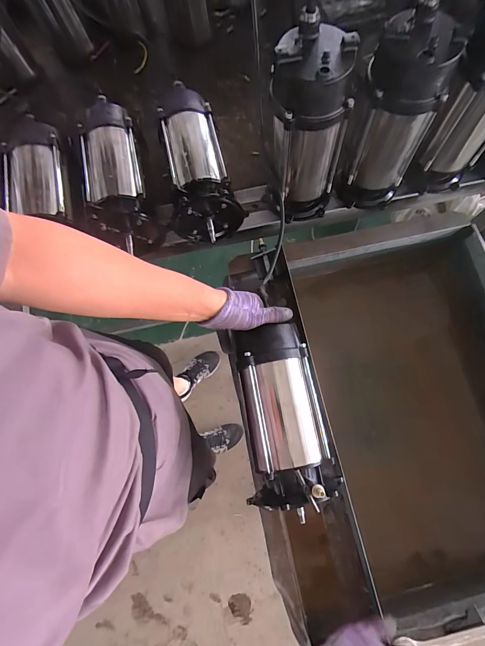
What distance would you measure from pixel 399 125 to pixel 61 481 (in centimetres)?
65.3

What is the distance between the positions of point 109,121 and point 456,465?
1079mm

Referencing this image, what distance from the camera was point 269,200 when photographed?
702 millimetres

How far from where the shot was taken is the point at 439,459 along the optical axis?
2.211ft

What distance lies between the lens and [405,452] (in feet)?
2.326

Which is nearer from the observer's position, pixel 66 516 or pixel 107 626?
pixel 66 516

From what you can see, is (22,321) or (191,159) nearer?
(22,321)

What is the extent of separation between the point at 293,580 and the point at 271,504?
0.201 metres

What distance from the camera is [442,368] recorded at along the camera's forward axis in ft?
2.282

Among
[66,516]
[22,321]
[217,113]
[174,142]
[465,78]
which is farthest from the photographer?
[217,113]

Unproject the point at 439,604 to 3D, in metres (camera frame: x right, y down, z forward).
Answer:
(0.360, 0.513, 0.493)

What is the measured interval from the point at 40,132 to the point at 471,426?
112.7 centimetres

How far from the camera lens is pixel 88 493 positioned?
9.67 inches

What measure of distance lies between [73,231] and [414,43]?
52.0 cm

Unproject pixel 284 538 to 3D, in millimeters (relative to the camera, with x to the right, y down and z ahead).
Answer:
(79, 388, 513)

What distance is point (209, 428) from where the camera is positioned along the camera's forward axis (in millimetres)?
1347

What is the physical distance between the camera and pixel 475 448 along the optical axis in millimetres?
643

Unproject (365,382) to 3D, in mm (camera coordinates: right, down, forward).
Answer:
(334, 162, 775)

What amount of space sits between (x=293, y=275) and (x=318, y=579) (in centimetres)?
77.7

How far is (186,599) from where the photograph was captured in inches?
46.57

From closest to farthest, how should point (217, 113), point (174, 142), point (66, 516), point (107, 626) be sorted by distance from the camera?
1. point (66, 516)
2. point (174, 142)
3. point (217, 113)
4. point (107, 626)

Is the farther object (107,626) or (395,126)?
(107,626)

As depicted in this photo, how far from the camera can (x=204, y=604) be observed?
1.172m
